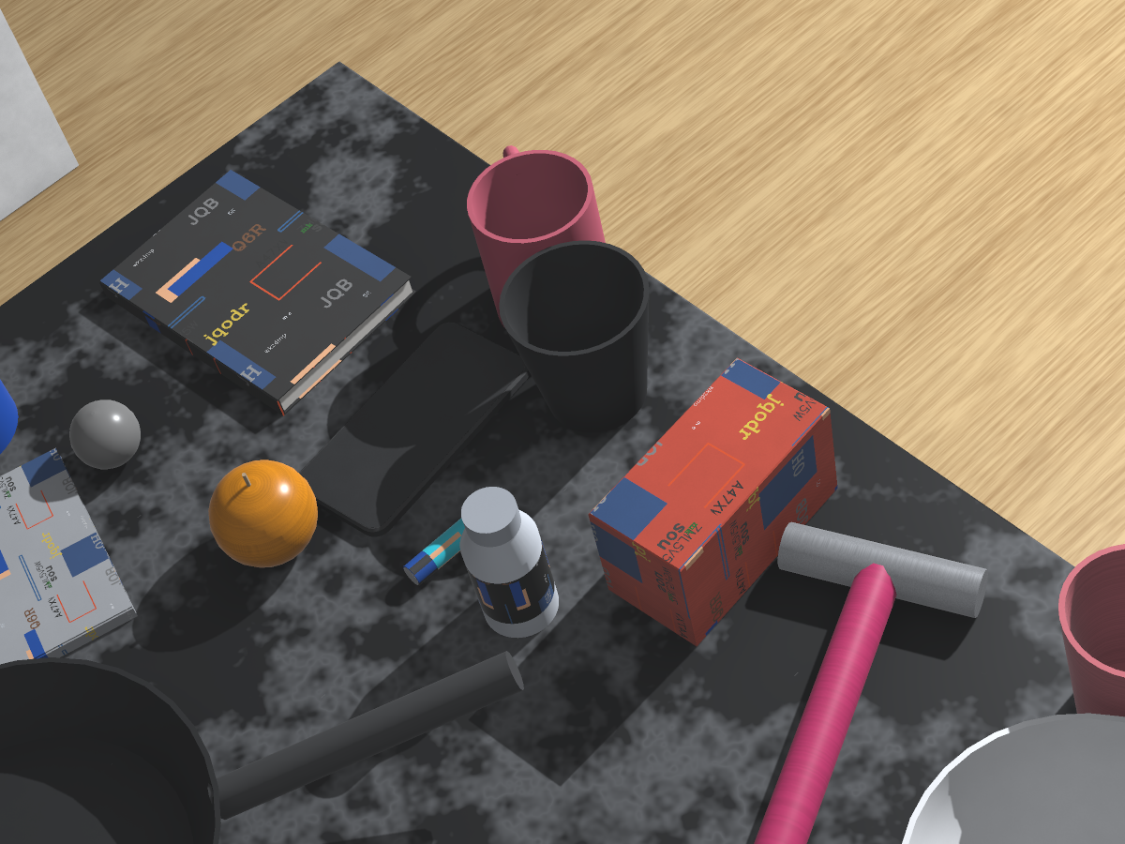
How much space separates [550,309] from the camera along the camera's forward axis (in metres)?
1.19

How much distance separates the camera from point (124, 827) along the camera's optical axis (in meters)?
1.07

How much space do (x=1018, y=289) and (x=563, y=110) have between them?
0.67 metres

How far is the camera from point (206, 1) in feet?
9.52

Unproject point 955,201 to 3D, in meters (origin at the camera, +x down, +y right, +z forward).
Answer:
(-0.269, 0.479, 2.422)

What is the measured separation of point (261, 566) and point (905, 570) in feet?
1.21

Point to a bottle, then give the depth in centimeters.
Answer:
(507, 564), 105.6 centimeters

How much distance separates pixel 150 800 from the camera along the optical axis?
3.546 feet

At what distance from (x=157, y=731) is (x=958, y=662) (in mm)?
433

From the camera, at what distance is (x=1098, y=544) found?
6.874 feet

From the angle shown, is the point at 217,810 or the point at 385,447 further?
the point at 385,447

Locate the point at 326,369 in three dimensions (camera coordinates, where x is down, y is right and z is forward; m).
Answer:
(-0.033, -0.149, 1.253)

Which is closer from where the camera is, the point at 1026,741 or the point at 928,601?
the point at 1026,741

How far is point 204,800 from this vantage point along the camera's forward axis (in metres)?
1.04

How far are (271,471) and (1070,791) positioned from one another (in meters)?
0.47

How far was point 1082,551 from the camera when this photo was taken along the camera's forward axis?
2.09 m

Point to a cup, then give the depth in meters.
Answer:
[578, 316], 1.200 meters

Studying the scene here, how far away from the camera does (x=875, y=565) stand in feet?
3.51

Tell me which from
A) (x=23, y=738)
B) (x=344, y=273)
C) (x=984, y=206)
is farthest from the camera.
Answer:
(x=984, y=206)
